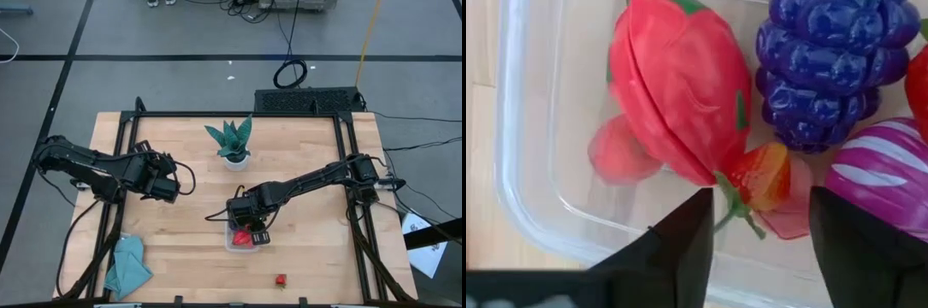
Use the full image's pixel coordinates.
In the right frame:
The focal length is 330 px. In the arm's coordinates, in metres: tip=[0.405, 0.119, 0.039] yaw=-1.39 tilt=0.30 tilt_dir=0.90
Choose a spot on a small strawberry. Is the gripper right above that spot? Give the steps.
Small strawberry: at (760, 174)
Going straight down, the gripper lands at: (761, 200)
Error right in the picture ≈ 0.000 m
Error up in the picture ≈ 0.009 m
Picture right, in the arm's axes = (cos(yaw), sin(yaw)) = (cos(-1.39), sin(-1.39)) = (0.180, -0.984)
Picture up, in the arm's axes = (-sin(yaw), cos(yaw)) = (0.984, 0.180)
Move = error right · picture right + error up · picture up = 0.000 · (0.180, -0.984) + 0.009 · (0.984, 0.180) = (0.009, 0.002) m
Goal = tip + move = (0.405, 0.119) + (0.009, 0.002) = (0.414, 0.121) m
Distance to move = √(0.009² + 0.002²) = 0.009 m
Lined up (within 0.02 m)? 0.009 < 0.02, so yes
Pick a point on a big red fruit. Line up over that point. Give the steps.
Big red fruit: at (676, 81)
Going straight down, the gripper lands at: (761, 200)
Error right in the picture ≈ -0.027 m
Error up in the picture ≈ 0.038 m
Picture right, in the arm's axes = (cos(yaw), sin(yaw)) = (cos(-1.39), sin(-1.39)) = (0.180, -0.984)
Picture up, in the arm's axes = (-sin(yaw), cos(yaw)) = (0.984, 0.180)
Move = error right · picture right + error up · picture up = -0.027 · (0.180, -0.984) + 0.038 · (0.984, 0.180) = (0.033, 0.033) m
Goal = tip + move = (0.405, 0.119) + (0.033, 0.033) = (0.438, 0.152) m
Distance to move = √(0.033² + 0.033²) = 0.047 m
Already lined up (within 0.02 m)? 0.047 ≥ 0.02, so no
